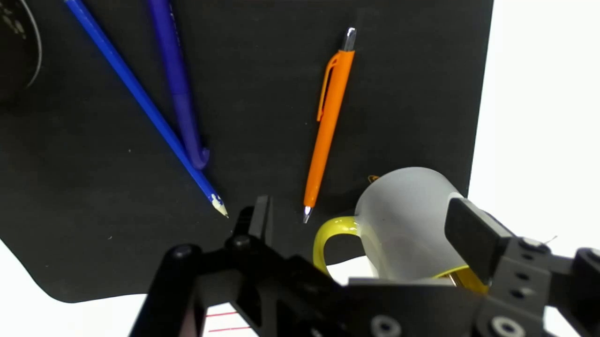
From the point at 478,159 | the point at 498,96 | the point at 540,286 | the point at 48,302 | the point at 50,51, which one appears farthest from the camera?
the point at 48,302

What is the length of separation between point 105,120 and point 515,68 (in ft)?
0.88

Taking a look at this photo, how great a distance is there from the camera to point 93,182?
22.9 cm

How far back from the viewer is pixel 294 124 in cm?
21.7

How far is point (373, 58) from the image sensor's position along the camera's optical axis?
0.653ft

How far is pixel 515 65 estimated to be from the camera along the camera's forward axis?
0.684 ft

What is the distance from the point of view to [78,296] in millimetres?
288

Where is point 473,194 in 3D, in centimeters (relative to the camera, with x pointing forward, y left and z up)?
(25.9, -14.4, -2.1)

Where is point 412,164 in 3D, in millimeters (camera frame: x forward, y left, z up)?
(240, -88, 3)

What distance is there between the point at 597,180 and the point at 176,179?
1.091ft

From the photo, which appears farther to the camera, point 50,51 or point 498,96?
point 498,96

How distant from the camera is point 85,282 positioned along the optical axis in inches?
11.00

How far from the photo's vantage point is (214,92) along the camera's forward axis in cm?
20.3

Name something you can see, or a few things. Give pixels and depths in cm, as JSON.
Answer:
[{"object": "yellow-handled mug", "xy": [408, 220], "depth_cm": 20.8}]

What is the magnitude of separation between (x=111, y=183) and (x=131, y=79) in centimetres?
8.3

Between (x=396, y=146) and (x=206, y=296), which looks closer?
(x=206, y=296)

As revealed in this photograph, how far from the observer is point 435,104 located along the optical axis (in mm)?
217

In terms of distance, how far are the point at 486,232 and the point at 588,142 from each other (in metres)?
0.19
